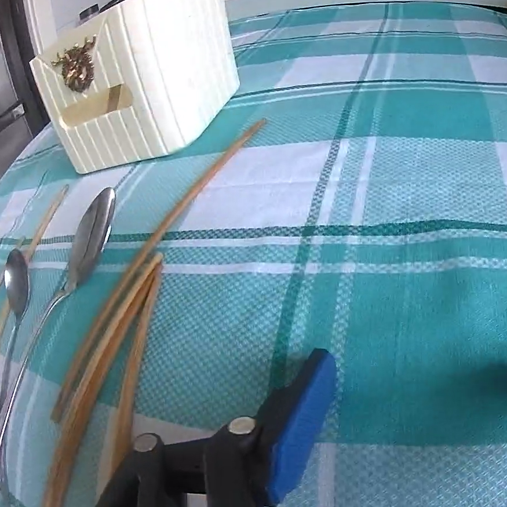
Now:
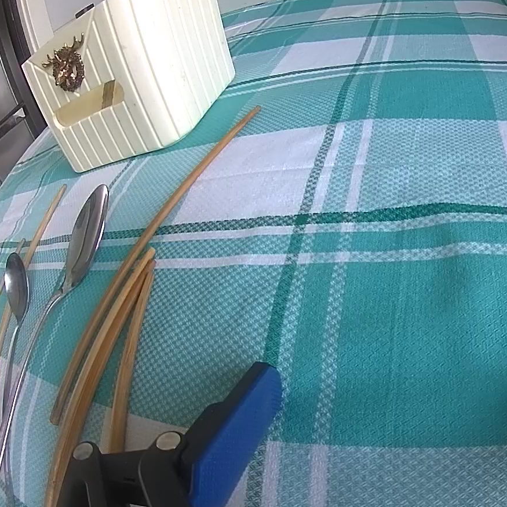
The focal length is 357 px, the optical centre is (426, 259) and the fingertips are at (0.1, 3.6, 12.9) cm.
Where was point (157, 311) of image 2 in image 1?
[165, 314]
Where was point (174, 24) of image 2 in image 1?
[183, 33]
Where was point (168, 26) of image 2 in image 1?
[178, 36]
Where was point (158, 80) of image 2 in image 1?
[167, 87]
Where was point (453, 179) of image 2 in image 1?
[453, 197]
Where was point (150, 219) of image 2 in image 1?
[156, 224]
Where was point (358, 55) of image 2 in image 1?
[361, 72]
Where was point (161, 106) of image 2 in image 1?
[169, 113]
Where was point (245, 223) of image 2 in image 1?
[253, 232]
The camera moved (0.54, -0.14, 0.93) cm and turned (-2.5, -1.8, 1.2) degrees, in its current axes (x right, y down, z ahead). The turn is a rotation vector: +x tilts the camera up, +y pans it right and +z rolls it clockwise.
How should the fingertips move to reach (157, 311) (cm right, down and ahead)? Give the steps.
Match in image 1: (165, 314)
Lens distortion: too large to triangulate
Estimated depth ≈ 12.3 cm
Right of the camera ≈ -11.8 cm
Down from the camera ≈ 2.3 cm
From the fingertips = (right, down, depth) − fingertips = (-11.8, 2.3, 12.3) − (0.1, 3.6, 12.9) = (-11.9, -1.3, -0.6) cm
Is that point where the fingertips would close? no
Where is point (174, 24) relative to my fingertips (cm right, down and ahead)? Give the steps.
Match in image 1: (183, 33)
Lens distortion: too large to triangulate
Estimated depth ≈ 15.4 cm
Right of the camera ≈ -17.1 cm
Down from the camera ≈ -15.9 cm
From the fingertips = (right, down, depth) − fingertips = (-17.1, -15.9, 15.4) − (0.1, 3.6, 12.9) = (-17.2, -19.5, 2.5) cm
Is that point where the fingertips would close? no
